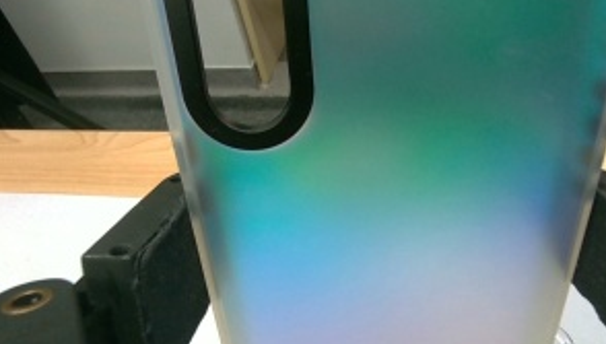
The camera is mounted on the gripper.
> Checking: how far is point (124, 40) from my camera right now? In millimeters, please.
1492 mm
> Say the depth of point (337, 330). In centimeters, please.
8.0 cm
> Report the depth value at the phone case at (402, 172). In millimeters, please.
64 mm
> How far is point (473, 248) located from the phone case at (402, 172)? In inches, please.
0.8 in
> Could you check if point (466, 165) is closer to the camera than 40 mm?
no
